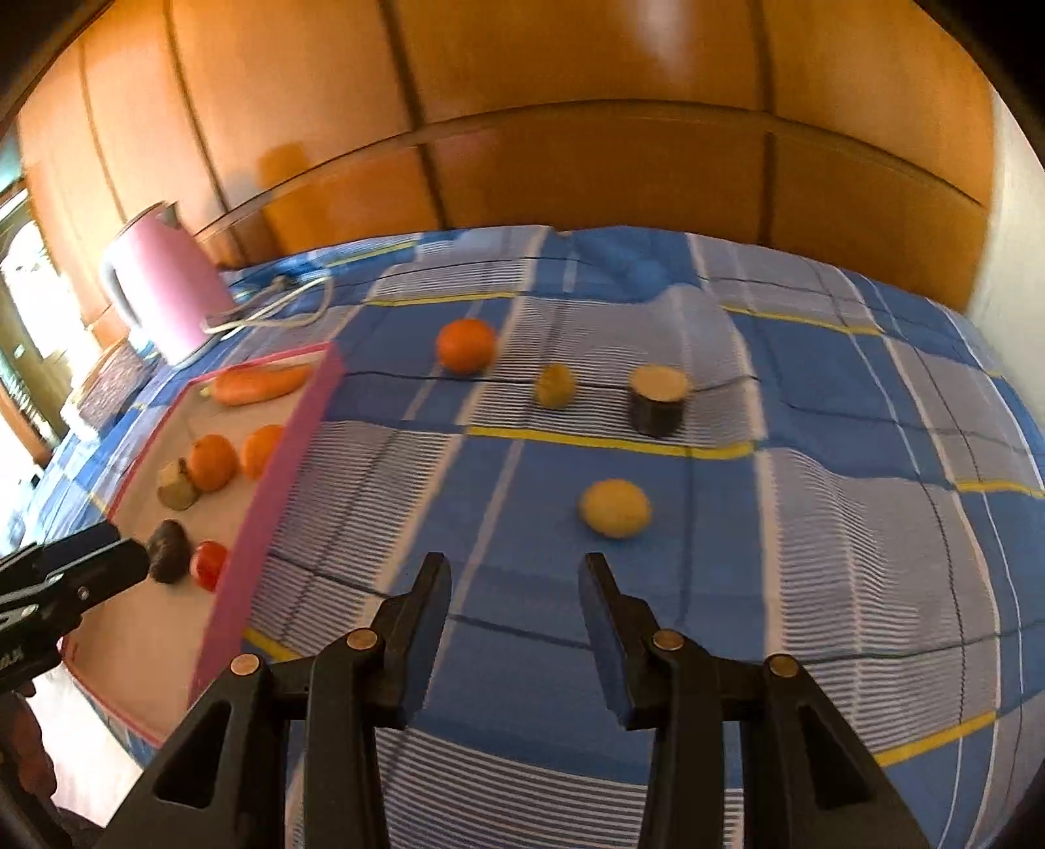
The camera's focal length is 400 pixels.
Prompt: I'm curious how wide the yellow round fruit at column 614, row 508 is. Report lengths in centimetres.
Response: 2.9

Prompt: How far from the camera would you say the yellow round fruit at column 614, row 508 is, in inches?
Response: 6.5

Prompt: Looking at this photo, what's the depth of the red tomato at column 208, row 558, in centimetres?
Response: 16.9

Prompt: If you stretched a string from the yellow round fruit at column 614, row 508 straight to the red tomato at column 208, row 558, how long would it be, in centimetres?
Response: 21.3

